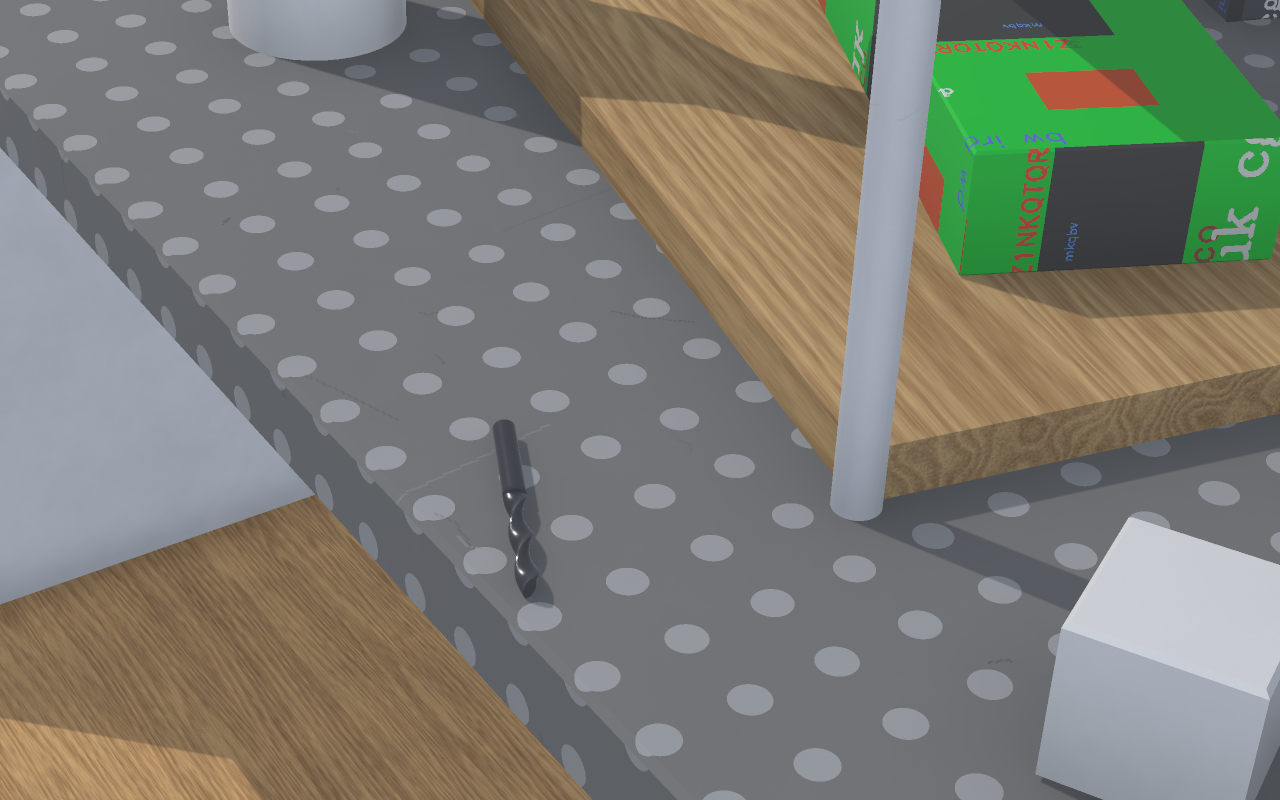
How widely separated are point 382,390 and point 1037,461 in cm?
17.0

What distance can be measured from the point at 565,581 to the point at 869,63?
24.1 centimetres

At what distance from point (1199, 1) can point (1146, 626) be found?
416mm

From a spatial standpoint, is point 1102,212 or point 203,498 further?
point 203,498

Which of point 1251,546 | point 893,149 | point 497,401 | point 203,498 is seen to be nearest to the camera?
point 893,149

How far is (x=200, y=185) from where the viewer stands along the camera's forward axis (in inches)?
27.01

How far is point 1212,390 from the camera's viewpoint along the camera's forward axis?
590 millimetres

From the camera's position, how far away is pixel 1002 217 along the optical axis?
2.021 ft

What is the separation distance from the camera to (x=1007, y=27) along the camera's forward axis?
2.192 ft

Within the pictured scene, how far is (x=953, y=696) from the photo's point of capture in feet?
1.665

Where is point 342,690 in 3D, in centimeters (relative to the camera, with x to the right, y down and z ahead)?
(-19.7, 19.2, 151.7)

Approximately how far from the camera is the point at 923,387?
1.902ft

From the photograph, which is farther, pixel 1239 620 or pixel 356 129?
pixel 356 129

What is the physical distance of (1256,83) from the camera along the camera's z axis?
2.516 feet

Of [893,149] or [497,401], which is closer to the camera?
[893,149]

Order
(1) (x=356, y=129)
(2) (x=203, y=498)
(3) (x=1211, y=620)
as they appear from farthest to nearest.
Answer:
(2) (x=203, y=498) > (1) (x=356, y=129) > (3) (x=1211, y=620)

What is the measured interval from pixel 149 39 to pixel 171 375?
821mm

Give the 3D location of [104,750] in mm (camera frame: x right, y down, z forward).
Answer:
(-341, 223, 1463)

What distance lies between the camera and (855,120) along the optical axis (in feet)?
2.296

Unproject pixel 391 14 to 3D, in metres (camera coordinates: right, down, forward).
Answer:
(-0.083, -0.128, 0.765)

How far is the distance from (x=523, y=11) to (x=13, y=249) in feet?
2.554

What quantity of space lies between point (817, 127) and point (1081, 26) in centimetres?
8.3

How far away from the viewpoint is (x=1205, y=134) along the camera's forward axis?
616 millimetres
